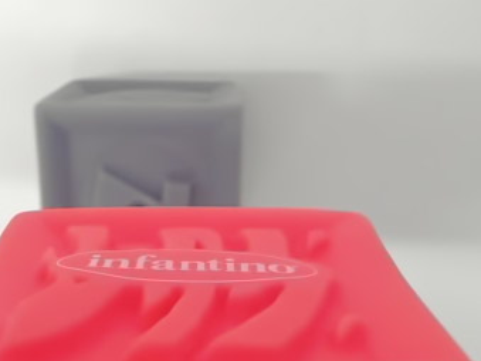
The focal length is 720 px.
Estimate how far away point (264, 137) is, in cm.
24.1
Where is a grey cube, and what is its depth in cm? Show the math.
Position in the image: (122, 141)
Endpoints: (39, 143), (240, 141)
Size in the image = √((240 − 39)² + (143 − 141)²) = 201 px
Real size ≈ 5.3 cm
Depth = focal length × real size ÷ size in the image = 720 × 5.3 ÷ 201 = 19.0 cm
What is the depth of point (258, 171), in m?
0.24
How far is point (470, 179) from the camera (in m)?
0.24
